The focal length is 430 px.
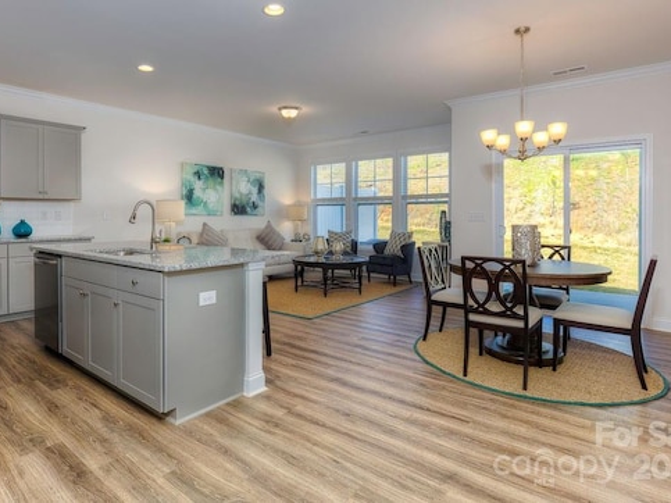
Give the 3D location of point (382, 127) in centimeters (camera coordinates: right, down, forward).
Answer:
(78, -214, 753)

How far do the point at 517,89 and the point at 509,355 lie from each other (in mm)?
3315

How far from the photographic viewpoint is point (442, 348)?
3901 mm

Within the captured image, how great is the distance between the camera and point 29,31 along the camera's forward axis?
3.30 metres

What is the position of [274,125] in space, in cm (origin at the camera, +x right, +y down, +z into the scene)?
(-104, -210, 717)

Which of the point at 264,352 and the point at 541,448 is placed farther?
the point at 264,352

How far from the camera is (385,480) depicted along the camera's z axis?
196 cm

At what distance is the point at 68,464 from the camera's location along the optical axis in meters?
1.93

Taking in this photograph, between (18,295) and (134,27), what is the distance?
3.18 meters

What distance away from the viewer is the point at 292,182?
9.25 m

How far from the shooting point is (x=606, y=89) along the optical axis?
16.2 feet

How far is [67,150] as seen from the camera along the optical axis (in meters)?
5.02

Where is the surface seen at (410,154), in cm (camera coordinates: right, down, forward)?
(133, -175, 799)

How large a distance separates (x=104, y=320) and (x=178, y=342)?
72 cm

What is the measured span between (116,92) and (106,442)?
4.37 m

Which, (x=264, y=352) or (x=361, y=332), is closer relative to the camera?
(x=264, y=352)

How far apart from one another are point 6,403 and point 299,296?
155 inches

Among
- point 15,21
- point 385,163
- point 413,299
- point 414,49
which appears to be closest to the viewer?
point 15,21

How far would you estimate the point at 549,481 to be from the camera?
2011 millimetres

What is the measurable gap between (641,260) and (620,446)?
10.5 ft

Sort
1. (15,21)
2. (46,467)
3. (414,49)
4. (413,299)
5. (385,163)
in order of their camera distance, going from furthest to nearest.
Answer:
1. (385,163)
2. (413,299)
3. (414,49)
4. (15,21)
5. (46,467)

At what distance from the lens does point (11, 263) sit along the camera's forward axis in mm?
4407

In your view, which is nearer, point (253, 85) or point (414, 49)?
point (414, 49)
